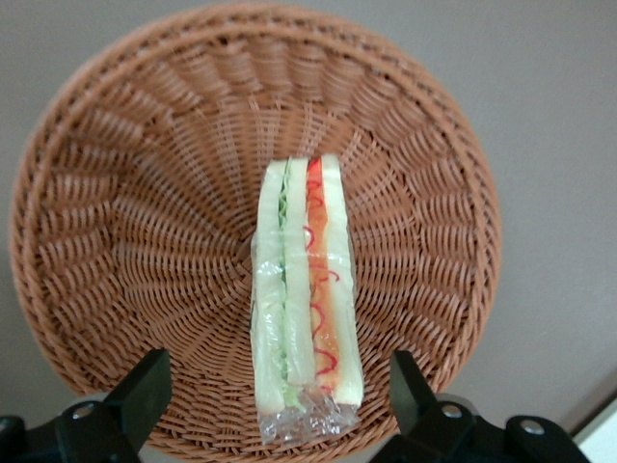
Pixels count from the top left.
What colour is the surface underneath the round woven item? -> The surface is grey.
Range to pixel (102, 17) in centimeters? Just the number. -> 23.8
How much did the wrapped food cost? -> Can't tell from the photo.
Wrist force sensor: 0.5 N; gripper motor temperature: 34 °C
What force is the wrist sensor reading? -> 0.5 N
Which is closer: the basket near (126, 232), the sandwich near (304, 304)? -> sandwich
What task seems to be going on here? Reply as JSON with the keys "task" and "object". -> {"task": "picking up or placing an item in a basket", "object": "wrapped sandwich"}
